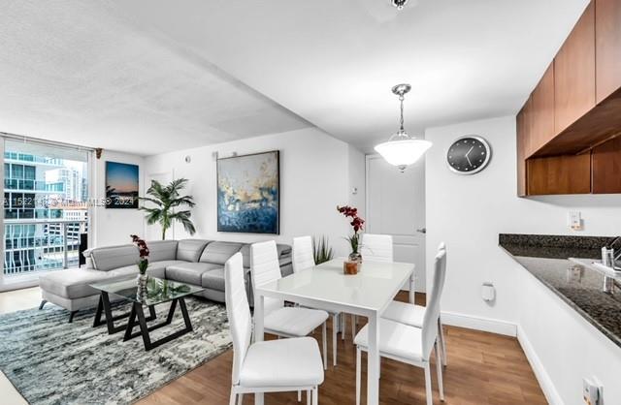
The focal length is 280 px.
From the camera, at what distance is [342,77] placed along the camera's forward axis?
197 cm

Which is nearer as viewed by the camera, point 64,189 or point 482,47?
point 482,47

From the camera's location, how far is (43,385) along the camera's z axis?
6.73ft

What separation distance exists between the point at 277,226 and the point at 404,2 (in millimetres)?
3661

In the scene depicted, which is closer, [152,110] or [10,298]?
[152,110]

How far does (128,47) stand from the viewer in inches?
82.6

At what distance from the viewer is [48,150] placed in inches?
196

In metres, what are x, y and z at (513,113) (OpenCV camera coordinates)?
(2.00, -0.87, 2.72)

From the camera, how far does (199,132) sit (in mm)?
4418

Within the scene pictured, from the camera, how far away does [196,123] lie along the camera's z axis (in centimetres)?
395

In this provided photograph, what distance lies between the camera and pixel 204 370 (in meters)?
2.24

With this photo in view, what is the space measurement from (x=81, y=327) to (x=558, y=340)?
431cm

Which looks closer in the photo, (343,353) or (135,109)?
(343,353)

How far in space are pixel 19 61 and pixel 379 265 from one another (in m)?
3.53

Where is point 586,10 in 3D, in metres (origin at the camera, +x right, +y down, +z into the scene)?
(1.28, -0.89, 1.28)

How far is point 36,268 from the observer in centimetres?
500

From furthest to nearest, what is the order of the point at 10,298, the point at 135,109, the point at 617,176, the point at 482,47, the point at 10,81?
the point at 10,298 > the point at 135,109 > the point at 10,81 > the point at 617,176 > the point at 482,47

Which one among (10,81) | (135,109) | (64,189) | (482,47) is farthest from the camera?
(64,189)

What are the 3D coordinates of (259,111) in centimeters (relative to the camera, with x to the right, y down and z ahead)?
(-64, -114, 349)

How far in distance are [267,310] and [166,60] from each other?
7.31ft

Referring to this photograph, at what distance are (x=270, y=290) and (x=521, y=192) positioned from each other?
2468 millimetres

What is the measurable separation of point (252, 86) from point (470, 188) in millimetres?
2445

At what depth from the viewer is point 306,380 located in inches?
52.4
